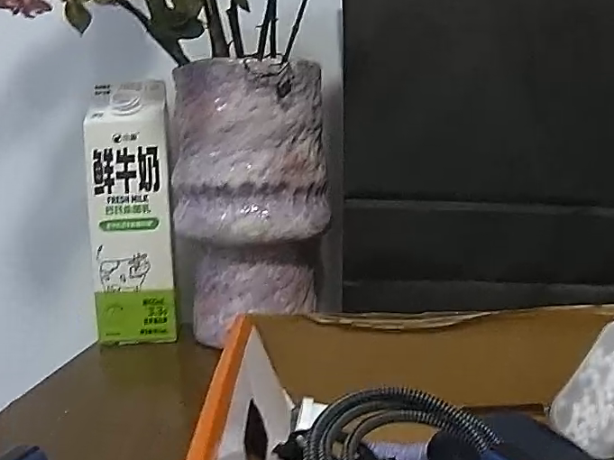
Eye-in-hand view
Left/right direction to push the black bag near (x=498, y=85) to the milk carton near (x=127, y=158): left.
The vertical direction in the picture that takes the black bag near (x=498, y=85) to the milk carton near (x=127, y=158) is down.
